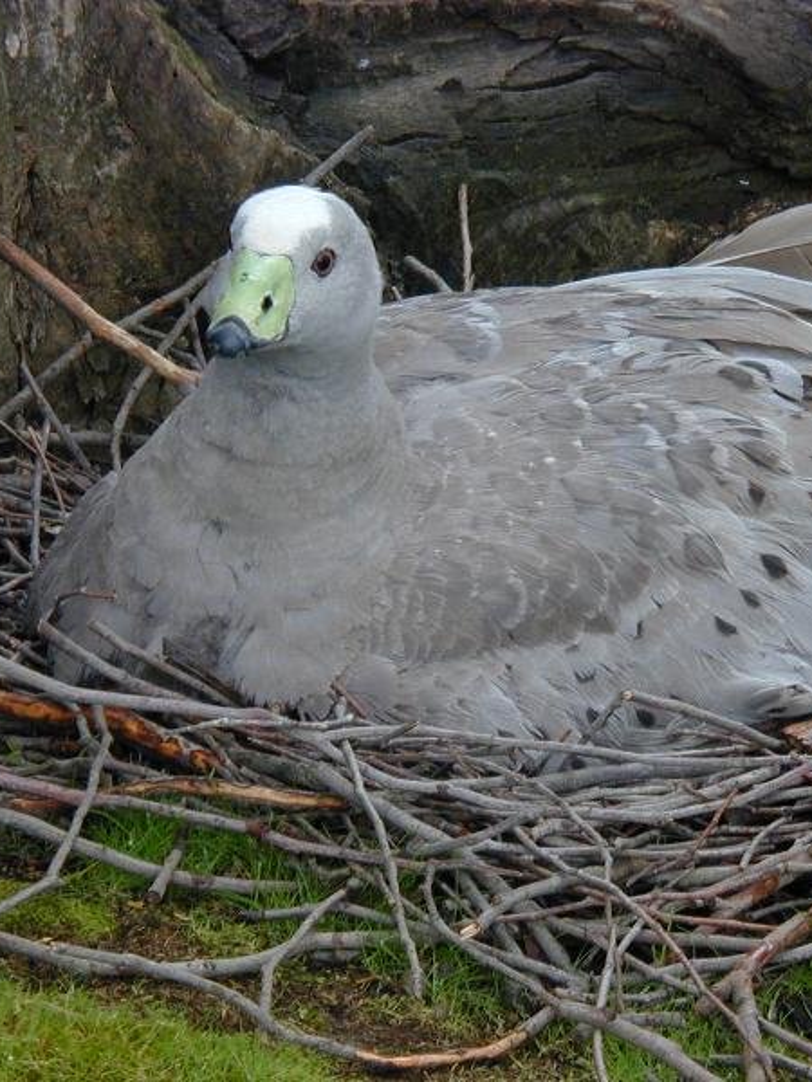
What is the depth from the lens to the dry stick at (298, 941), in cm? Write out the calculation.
Opposite edges: (348, 885), (264, 1013)
True span parallel to the image plane ≈ 35.7 cm
Span in the image = √((348 − 264)² + (1013 − 885)²) = 153 px
Focal length ≈ 2030 px
Depth = focal length × true span / span in the image = 2030 × 35.7 / 153 = 473.7 cm
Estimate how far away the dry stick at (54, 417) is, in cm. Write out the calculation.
Opposite edges: (19, 363), (89, 473)
True span parallel to the image plane ≈ 40.8 cm
Span in the image = √((89 − 19)² + (473 − 363)²) = 130 px
Depth = focal length × true span / span in the image = 2030 × 40.8 / 130 = 637.1 cm
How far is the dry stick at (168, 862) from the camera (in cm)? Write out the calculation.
Opposite edges: (187, 829), (150, 903)
True span parallel to the image plane ≈ 19.9 cm
Span in the image = √((187 − 150)² + (903 − 829)²) = 83 px
Depth = focal length × true span / span in the image = 2030 × 19.9 / 83 = 486.7 cm
